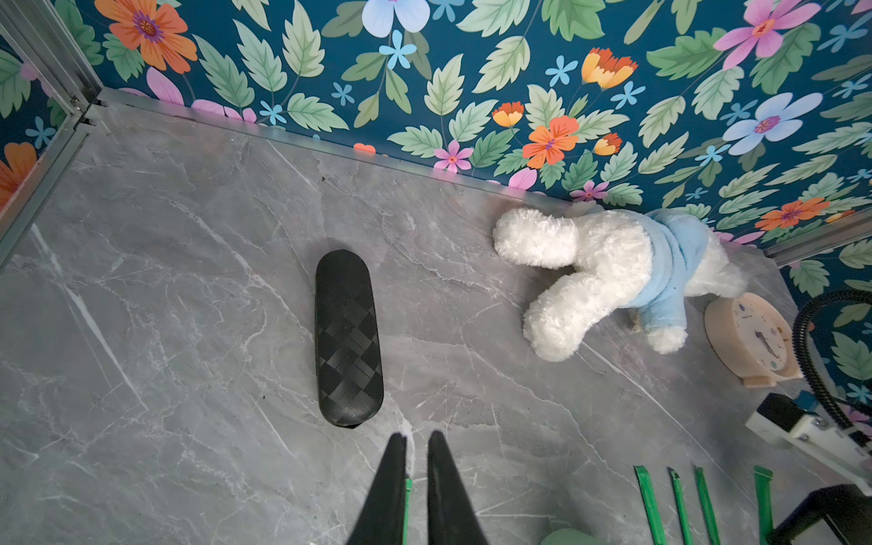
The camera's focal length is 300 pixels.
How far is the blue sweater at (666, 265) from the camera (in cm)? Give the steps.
Physical span ~ 13.6 cm
Opposite edges: (664, 209), (669, 326)
Span in pixels = sqrt((669 - 664)**2 + (326 - 209)**2) = 117 px
Depth = focal length * physical span / span in pixels = 300 * 13.6 / 117 = 34.9 cm
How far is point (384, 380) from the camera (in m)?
0.32
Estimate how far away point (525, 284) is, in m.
0.42
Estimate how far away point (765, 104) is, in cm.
37.0
